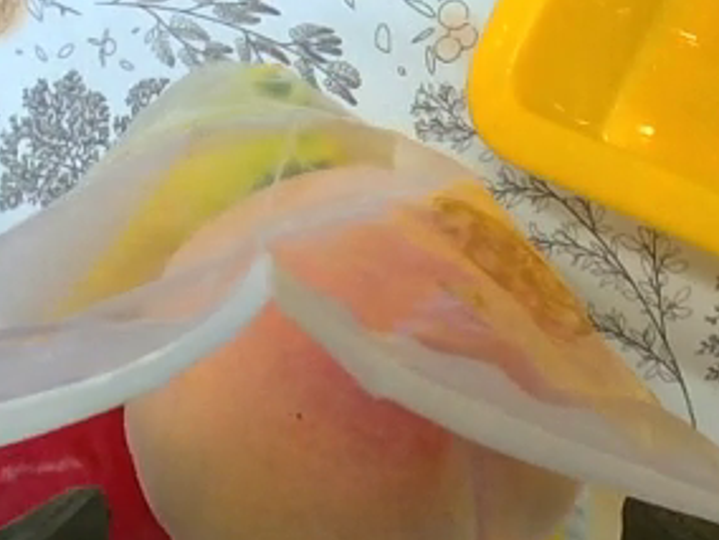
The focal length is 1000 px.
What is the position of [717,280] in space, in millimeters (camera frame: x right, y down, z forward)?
(92, 3, 255)

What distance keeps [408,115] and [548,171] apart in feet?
0.303

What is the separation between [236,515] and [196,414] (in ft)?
0.055

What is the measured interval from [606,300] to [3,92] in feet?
0.784

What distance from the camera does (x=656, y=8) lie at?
0.264 m

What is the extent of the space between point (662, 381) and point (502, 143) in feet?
0.273

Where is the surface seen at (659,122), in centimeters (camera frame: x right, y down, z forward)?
(7.8, -3.8, 26.3)

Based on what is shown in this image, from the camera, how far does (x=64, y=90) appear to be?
365 millimetres

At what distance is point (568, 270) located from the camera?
0.273 metres

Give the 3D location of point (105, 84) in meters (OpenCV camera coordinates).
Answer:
(-0.088, -0.063, 0.356)

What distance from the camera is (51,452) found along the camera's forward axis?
0.612 feet

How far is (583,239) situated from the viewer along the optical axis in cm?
27.2

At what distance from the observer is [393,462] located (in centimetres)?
13.9

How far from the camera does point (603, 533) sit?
26.1cm

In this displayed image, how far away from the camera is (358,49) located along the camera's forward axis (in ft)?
1.019

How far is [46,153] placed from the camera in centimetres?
36.6
